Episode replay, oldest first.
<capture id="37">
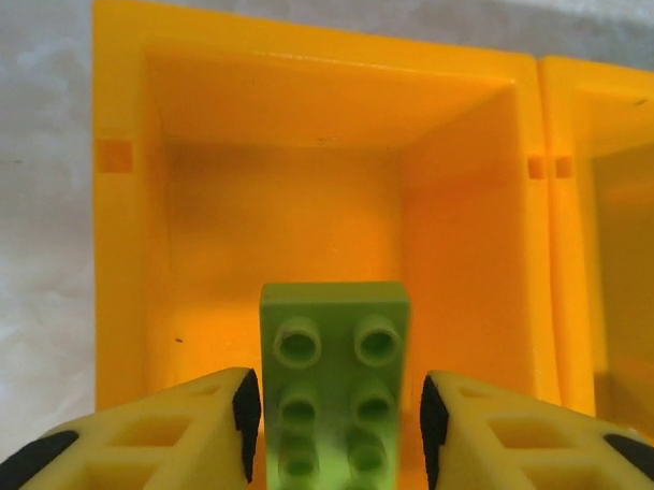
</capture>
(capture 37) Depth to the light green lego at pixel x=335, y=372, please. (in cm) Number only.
8.9

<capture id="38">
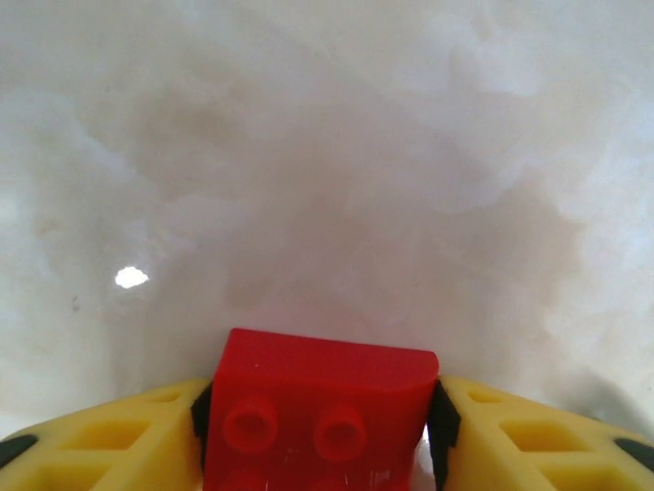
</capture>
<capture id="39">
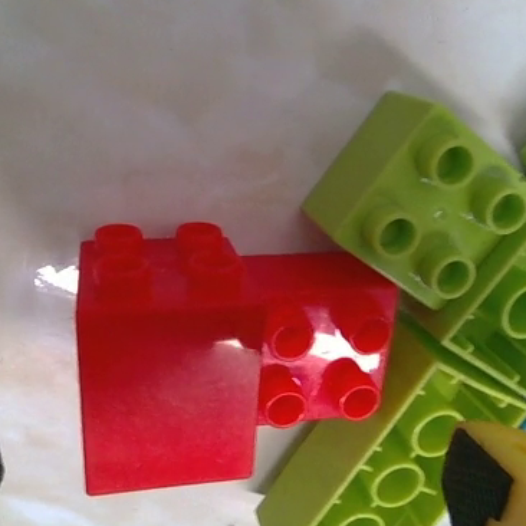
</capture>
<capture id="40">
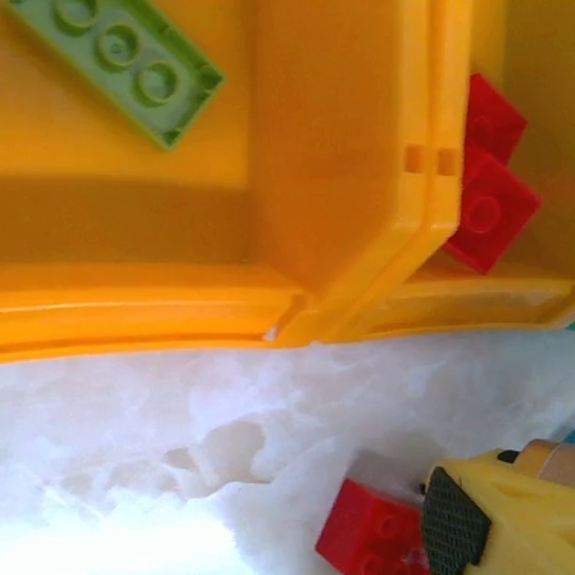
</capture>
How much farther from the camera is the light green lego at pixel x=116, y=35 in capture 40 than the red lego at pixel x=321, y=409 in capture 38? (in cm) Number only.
11.0

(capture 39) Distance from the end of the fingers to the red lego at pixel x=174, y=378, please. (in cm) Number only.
1.4

